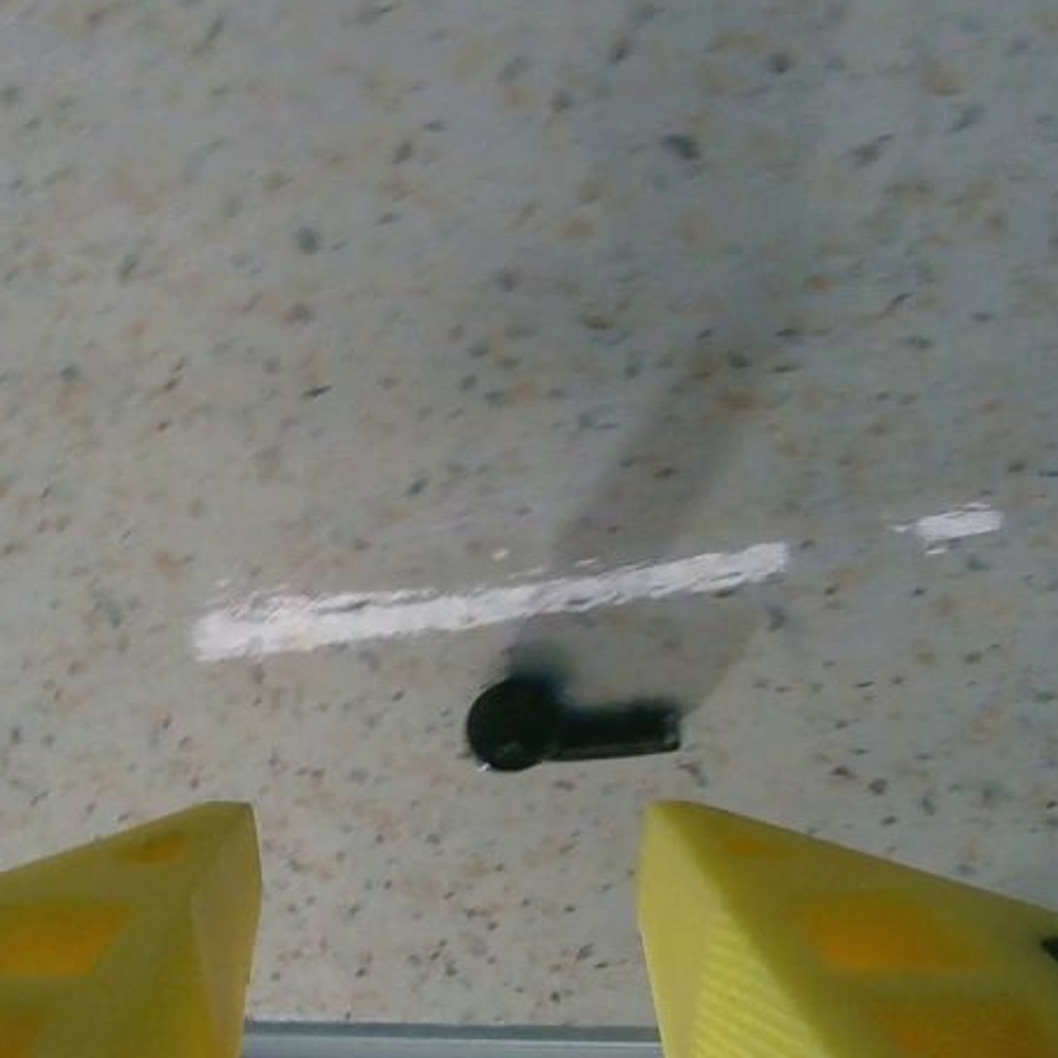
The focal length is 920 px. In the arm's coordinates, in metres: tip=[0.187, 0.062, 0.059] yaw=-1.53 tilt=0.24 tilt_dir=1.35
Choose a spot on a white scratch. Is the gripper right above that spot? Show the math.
White scratch: at (475, 608)
Spot straight below the gripper: (524, 602)
Gap right in the image ≈ -0.008 m
Gap up in the image ≈ -0.003 m
Image right, in the arm's axes = (cos(yaw), sin(yaw)) = (cos(-1.53), sin(-1.53)) = (0.041, -0.999)
Image up, in the arm's axes = (-sin(yaw), cos(yaw)) = (0.999, 0.041)
Move = gap right × image right + gap up × image up = -0.008 × (0.041, -0.999) + (-0.003) × (0.999, 0.041) = (-0.003, 0.008) m
Goal = tip + move = (0.187, 0.062) + (-0.003, 0.008) = (0.184, 0.070) m
Distance to move = √((-0.003)² + 0.008²) = 0.009 m
Lined up (within 0.02 m)? 0.009 < 0.02, so yes
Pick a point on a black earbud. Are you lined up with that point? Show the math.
Black earbud: at (526, 727)
Spot straight below the gripper: (524, 602)
Gap right in the image ≈ 0.001 m
Gap up in the image ≈ -0.018 m
Image right, in the arm's axes = (cos(yaw), sin(yaw)) = (cos(-1.53), sin(-1.53)) = (0.041, -0.999)
Image up, in the arm's axes = (-sin(yaw), cos(yaw)) = (0.999, 0.041)
Move = gap right × image right + gap up × image up = 0.001 × (0.041, -0.999) + (-0.018) × (0.999, 0.041) = (-0.018, -0.002) m
Goal = tip + move = (0.187, 0.062) + (-0.018, -0.002) = (0.169, 0.060) m
Distance to move = √((-0.018)² + (-0.002)²) = 0.018 m
Lined up (within 0.02 m)? 0.018 < 0.02, so yes
